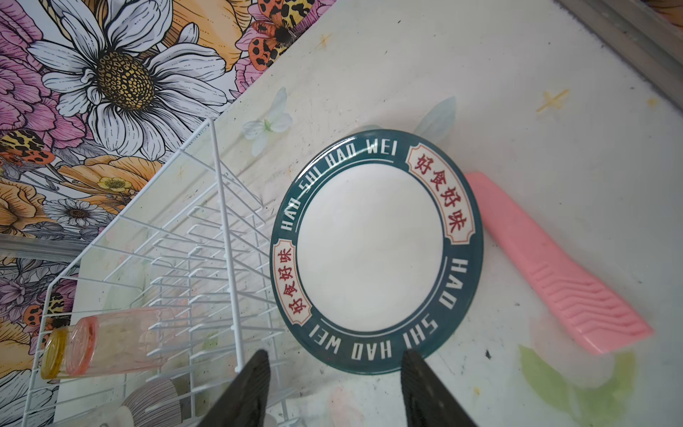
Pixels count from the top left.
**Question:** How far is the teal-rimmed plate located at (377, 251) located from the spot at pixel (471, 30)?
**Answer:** My estimate is 9.2 inches.

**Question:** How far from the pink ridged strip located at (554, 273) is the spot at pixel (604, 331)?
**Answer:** About 1.4 inches apart.

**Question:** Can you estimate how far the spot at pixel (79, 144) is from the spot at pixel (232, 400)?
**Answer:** About 26.3 inches, straight-line.

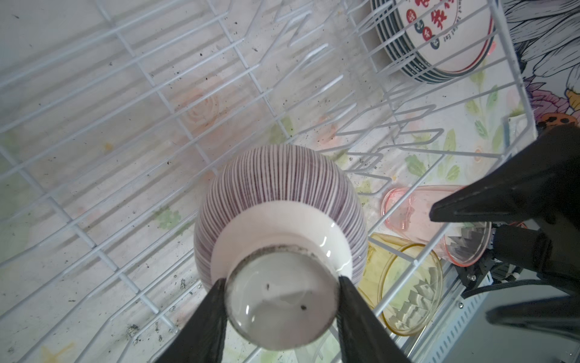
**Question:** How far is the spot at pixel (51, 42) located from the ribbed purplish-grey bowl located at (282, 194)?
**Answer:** My estimate is 9.3 inches.

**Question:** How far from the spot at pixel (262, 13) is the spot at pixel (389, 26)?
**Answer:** About 5.9 inches apart.

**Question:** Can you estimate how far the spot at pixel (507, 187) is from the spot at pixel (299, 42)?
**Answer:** About 9.0 inches, straight-line.

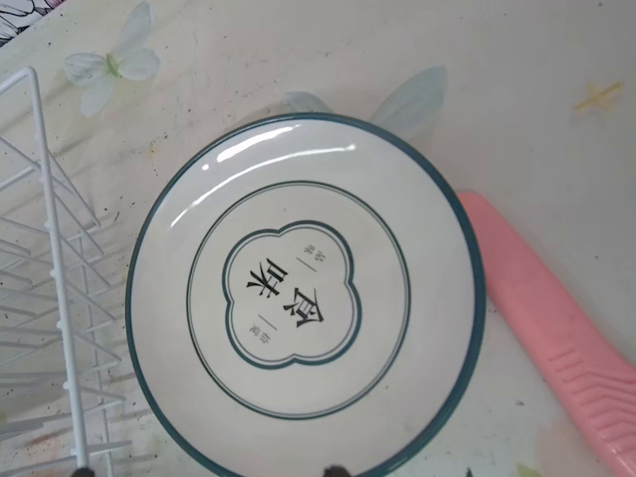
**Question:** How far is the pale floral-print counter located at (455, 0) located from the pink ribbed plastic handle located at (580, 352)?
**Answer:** My estimate is 8.2 inches.

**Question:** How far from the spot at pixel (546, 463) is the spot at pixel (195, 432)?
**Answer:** About 6.7 inches apart.

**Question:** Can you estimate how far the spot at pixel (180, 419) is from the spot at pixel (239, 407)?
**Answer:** About 1.4 inches, straight-line.

